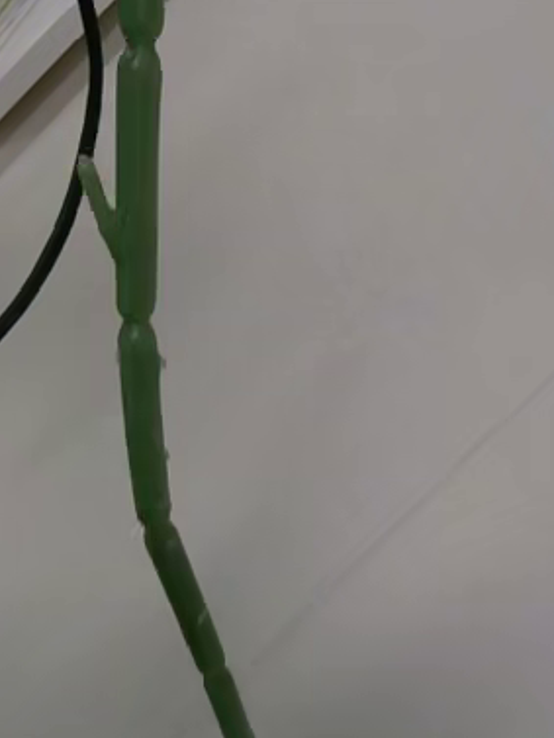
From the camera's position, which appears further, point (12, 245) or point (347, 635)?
point (12, 245)

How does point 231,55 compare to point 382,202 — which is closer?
point 382,202

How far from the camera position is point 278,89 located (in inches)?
17.62

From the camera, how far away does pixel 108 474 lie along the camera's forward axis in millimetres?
378

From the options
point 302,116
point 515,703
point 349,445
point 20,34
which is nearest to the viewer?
point 515,703

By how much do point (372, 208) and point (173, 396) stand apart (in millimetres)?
135

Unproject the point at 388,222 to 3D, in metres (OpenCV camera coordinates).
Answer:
(0.053, -0.071, 0.369)

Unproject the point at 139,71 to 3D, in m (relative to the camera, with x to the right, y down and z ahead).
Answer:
(-0.093, -0.203, 0.520)

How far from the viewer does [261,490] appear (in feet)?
1.103

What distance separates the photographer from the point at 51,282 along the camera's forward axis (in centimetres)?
46.3

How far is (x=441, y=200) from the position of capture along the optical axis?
0.360 metres

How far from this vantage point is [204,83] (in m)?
0.482

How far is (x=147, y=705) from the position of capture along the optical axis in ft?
1.036

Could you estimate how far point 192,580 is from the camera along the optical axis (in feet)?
1.089

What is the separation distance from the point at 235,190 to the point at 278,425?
0.150 metres

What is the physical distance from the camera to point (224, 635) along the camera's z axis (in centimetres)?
31.4

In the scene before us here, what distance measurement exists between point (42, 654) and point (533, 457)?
0.764 feet

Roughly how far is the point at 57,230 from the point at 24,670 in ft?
0.821

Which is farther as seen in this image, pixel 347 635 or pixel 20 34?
pixel 20 34

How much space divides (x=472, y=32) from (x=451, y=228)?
0.124 meters

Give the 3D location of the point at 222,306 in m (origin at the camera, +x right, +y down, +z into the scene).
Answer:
(-0.028, -0.032, 0.393)

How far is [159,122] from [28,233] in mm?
112

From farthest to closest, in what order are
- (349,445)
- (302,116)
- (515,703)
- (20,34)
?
1. (20,34)
2. (302,116)
3. (349,445)
4. (515,703)
